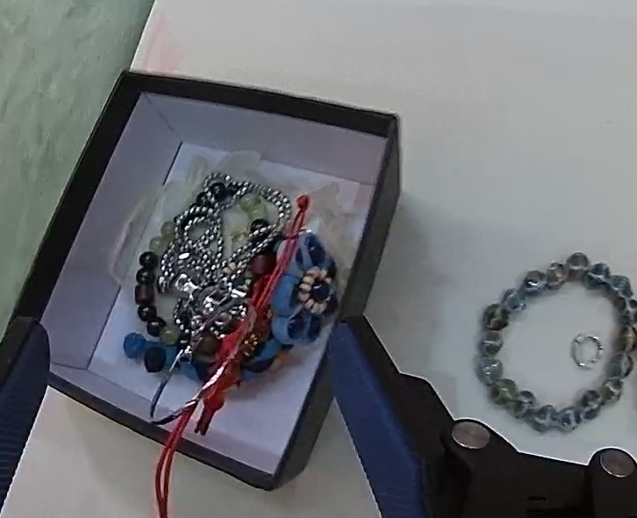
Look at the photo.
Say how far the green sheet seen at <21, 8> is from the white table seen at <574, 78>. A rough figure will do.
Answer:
Approximately 33 cm.
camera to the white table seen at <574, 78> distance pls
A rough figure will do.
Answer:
Approximately 21 cm.
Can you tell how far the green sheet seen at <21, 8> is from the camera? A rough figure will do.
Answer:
Approximately 28 cm.
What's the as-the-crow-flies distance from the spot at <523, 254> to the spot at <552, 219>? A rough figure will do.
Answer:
Approximately 2 cm.
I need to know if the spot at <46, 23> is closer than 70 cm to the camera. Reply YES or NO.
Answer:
YES.
